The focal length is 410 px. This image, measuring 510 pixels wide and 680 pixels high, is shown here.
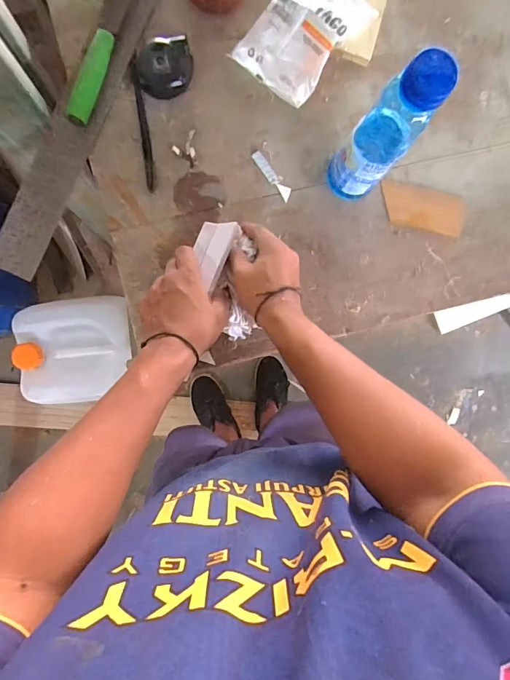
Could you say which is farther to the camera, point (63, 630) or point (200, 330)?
point (200, 330)

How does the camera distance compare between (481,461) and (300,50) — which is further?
(300,50)

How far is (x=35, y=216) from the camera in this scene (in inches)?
19.73

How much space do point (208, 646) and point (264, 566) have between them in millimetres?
68

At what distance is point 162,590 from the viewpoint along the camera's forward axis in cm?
23.4

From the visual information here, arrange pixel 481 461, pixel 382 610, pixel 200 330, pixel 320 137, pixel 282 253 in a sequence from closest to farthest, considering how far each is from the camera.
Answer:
pixel 382 610, pixel 481 461, pixel 200 330, pixel 282 253, pixel 320 137

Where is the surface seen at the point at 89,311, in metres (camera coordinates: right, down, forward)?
(-0.377, -0.064, 0.936)

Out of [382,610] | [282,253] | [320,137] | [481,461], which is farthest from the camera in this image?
[320,137]

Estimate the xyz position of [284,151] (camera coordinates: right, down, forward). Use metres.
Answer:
(0.038, -0.243, 0.527)

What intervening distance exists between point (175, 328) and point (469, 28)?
0.581 metres

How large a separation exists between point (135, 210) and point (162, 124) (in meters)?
0.110

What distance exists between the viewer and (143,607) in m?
0.221

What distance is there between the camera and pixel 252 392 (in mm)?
1278

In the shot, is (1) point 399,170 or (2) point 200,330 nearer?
(2) point 200,330

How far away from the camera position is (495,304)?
1362 millimetres

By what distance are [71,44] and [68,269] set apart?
892 millimetres

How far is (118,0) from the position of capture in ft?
1.617

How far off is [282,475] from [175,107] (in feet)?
1.487

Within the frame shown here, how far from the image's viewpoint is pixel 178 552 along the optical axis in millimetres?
270

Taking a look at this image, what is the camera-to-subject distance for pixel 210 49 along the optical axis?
20.38 inches

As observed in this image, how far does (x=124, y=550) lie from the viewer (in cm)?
26.9

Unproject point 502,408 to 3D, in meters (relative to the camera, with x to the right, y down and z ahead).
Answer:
(0.859, 0.237, 1.422)

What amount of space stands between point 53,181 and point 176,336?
28.1cm
